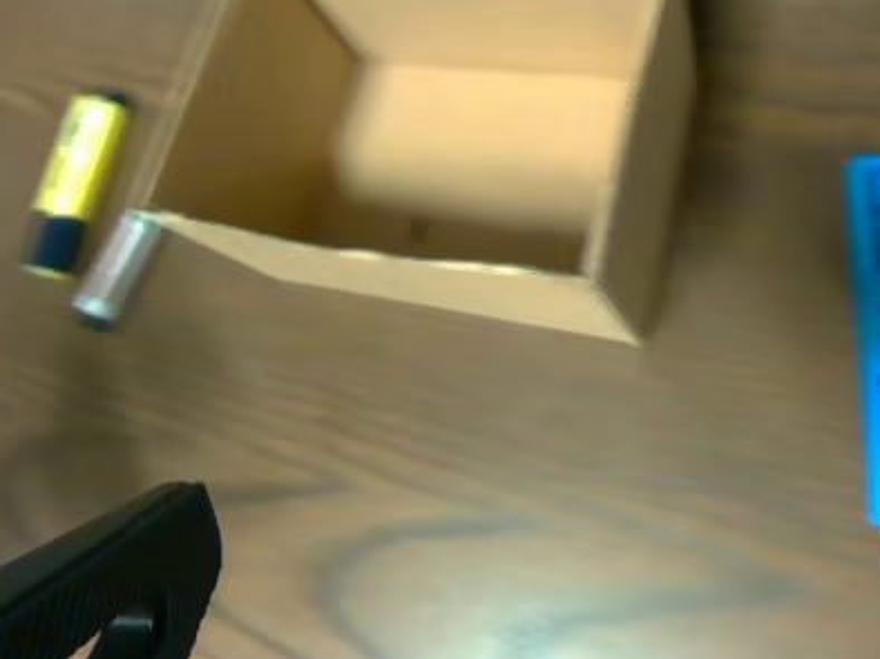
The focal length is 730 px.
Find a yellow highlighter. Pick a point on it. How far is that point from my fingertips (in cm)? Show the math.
Where the fingertips would meet: at (545, 533), depth ≈ 9.5 cm
Yellow highlighter: at (94, 121), depth ≈ 43.1 cm
Ahead = object depth - fingertip depth = 43.1 - 9.5 = 33.6 cm
Right of the fingertips ≈ -27.1 cm
Down from the fingertips ≈ -12.2 cm
Straight-line distance = √(ahead² + right² + down²) = √(33.6² + (-27.1)² + (-12.2)²) = 44.9 cm
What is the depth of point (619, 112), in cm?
35.3
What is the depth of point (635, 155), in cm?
24.7
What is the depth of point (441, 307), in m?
0.345
